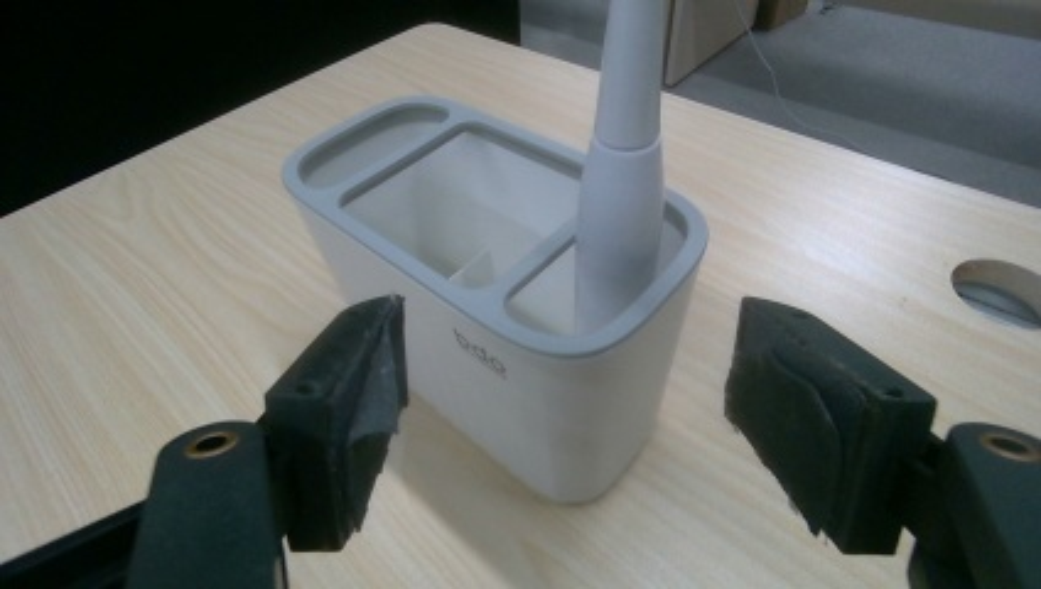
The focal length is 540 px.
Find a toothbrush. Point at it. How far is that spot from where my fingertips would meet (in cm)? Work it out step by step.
Where the fingertips would meet: pixel (562, 325), depth ≈ 11.2 cm
Toothbrush: pixel (622, 177), depth ≈ 12.9 cm
Forward = object depth − fingertip depth = 12.9 − 11.2 = 1.7 cm
Right of the fingertips ≈ 1.6 cm
Down from the fingertips ≈ -3.5 cm
Straight-line distance = √(forward² + right² + down²) = √(1.7² + 1.6² + (-3.5)²) = 4.2 cm
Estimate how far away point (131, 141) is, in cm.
82.4
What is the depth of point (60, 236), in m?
0.365
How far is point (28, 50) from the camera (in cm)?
69.9
